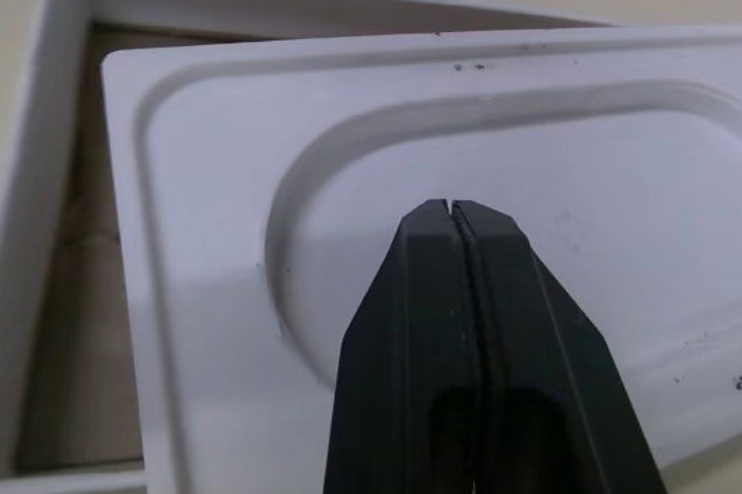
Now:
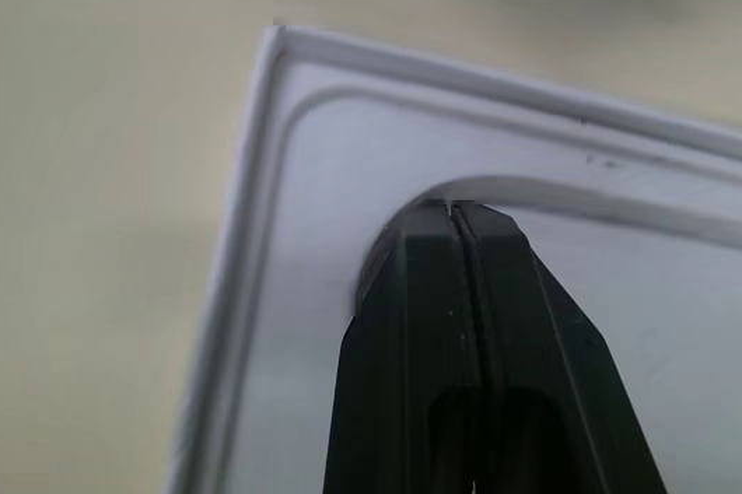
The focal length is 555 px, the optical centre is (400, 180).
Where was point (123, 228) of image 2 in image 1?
out of view
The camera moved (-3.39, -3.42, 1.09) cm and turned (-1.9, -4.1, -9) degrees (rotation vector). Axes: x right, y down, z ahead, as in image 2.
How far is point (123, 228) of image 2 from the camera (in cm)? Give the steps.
Match in image 1: out of view, so can't triangulate
Depth: about 9.5 cm
